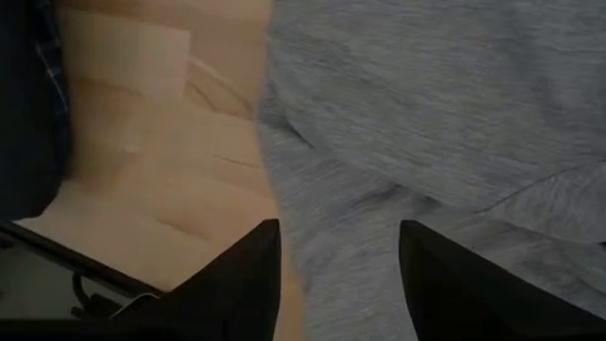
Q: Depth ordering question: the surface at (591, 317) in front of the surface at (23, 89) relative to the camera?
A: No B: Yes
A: B: Yes
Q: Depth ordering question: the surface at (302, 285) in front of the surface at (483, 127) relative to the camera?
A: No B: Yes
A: A: No
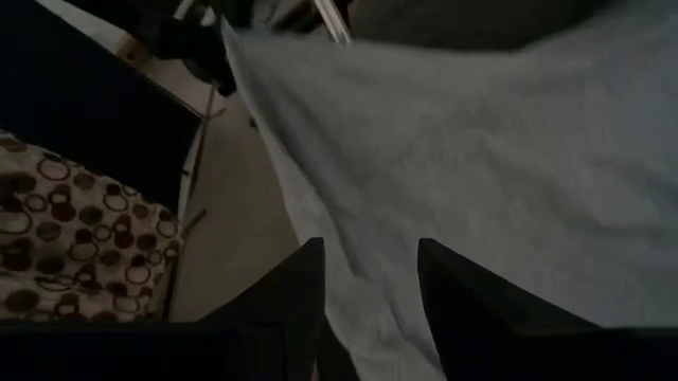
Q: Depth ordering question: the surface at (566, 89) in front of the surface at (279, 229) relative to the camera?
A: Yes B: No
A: A: Yes
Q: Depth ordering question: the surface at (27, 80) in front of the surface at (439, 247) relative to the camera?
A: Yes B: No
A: B: No
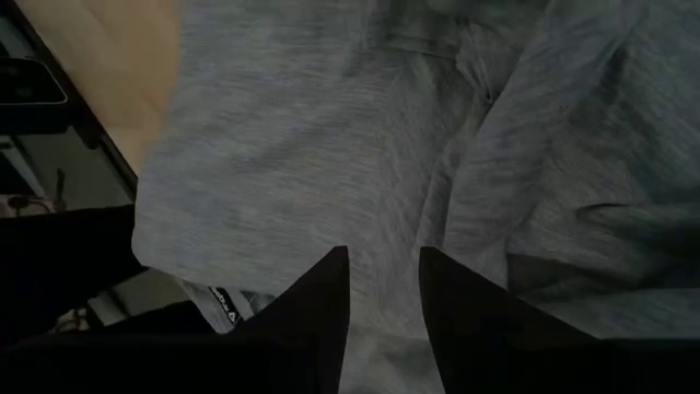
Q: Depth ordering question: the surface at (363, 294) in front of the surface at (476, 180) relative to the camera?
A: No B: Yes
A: A: No
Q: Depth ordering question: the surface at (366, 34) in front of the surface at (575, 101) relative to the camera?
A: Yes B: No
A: B: No
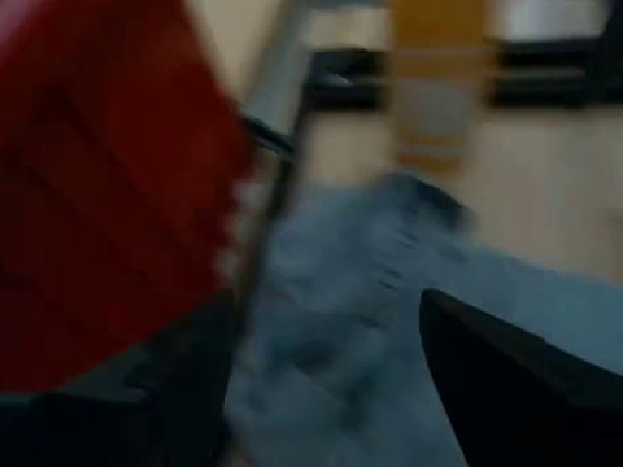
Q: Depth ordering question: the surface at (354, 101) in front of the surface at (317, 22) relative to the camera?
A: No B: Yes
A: B: Yes
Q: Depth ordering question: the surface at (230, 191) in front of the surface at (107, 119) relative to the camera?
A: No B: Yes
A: A: No
